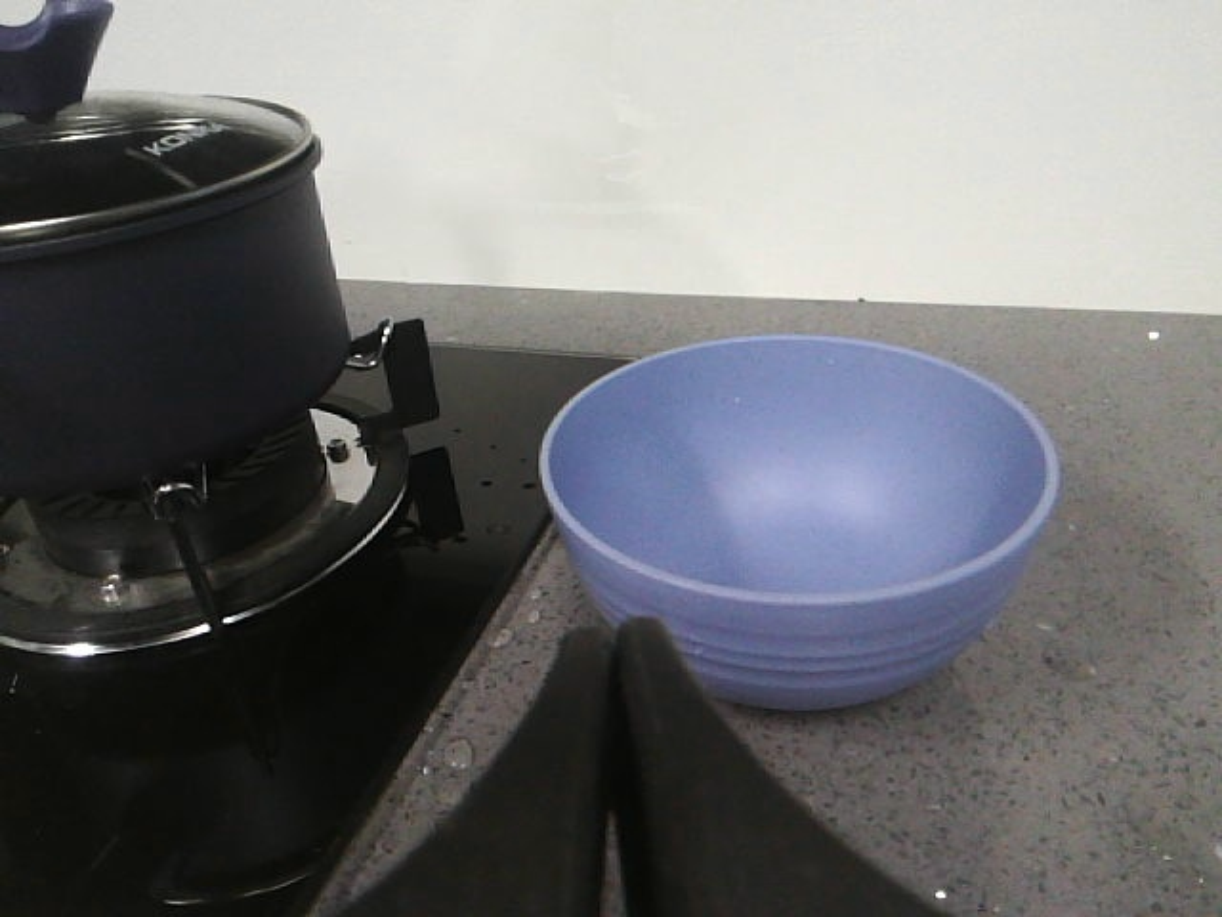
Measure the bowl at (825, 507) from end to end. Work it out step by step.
Physical span ≈ 12.3 cm
Opposite edges: (556, 522), (1043, 522)
Apparent span = 1043 - 556 = 487 px
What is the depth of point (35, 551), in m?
0.355
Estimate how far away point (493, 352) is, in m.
0.509
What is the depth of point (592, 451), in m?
0.319
